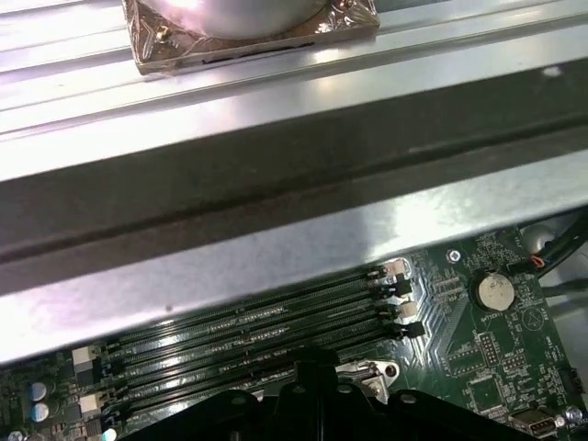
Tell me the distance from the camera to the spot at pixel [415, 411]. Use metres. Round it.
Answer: Seen from the camera, the spot at pixel [415, 411] lies at a depth of 0.10 m.
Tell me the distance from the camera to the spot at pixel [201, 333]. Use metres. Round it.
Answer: Seen from the camera, the spot at pixel [201, 333] lies at a depth of 0.18 m.
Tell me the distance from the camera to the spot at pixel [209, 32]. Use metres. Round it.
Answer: Seen from the camera, the spot at pixel [209, 32] lies at a depth of 0.23 m.
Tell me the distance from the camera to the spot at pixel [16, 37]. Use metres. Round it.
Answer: Seen from the camera, the spot at pixel [16, 37] lies at a depth of 0.22 m.
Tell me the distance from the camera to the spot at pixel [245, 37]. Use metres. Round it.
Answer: Seen from the camera, the spot at pixel [245, 37] lies at a depth of 0.23 m.
